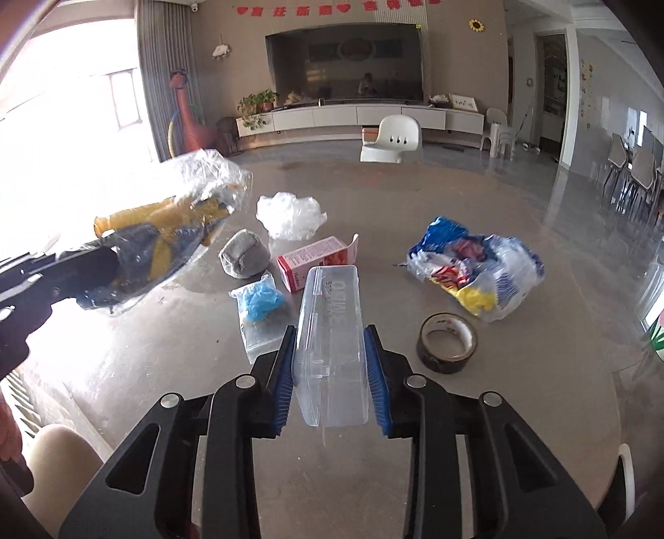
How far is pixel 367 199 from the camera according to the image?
40.6 centimetres

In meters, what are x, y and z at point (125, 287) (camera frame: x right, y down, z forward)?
(-0.095, 0.007, 0.089)

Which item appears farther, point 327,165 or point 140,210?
point 327,165

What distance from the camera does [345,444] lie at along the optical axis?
141 mm

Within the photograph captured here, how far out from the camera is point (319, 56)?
6.256 ft

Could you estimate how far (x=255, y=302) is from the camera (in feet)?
0.697

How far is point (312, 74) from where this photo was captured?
204.8cm

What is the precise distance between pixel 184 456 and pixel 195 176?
0.113 metres

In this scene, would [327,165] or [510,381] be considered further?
[327,165]

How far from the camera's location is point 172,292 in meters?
0.269

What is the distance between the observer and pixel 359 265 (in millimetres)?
280

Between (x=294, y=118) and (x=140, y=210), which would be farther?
(x=294, y=118)

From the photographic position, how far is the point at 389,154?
4.029 feet

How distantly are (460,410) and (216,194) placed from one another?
0.132 m

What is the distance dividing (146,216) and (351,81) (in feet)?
9.055

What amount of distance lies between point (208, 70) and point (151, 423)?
349.2cm

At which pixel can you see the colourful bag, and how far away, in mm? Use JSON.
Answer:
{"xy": [477, 270], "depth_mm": 184}

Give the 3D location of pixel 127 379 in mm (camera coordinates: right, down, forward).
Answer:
(-202, 106, 176)
